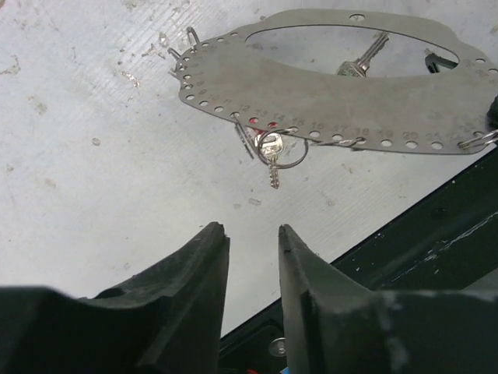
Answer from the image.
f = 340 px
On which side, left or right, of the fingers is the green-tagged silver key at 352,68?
right
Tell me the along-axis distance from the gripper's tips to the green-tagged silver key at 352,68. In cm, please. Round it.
roughly 17 cm
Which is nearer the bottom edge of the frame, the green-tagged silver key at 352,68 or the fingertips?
the fingertips
